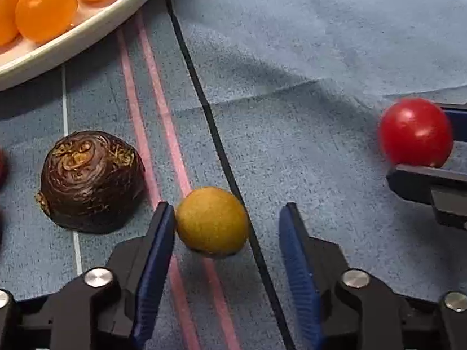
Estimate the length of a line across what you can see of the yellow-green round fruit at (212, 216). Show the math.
Real size ≈ 2.6 cm
Endpoints: (212, 186), (212, 257)
Size in pixels = 257 - 186 = 71 px
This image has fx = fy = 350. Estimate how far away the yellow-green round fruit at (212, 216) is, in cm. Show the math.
Depth = focal length · real size / size in pixels = 350 · 2.6 / 71 = 12.8 cm
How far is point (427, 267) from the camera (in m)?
0.12
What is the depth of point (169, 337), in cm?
10.8
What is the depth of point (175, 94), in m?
0.17
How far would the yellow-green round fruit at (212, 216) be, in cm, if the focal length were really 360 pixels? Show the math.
Depth = focal length · real size / size in pixels = 360 · 2.6 / 71 = 13.2 cm
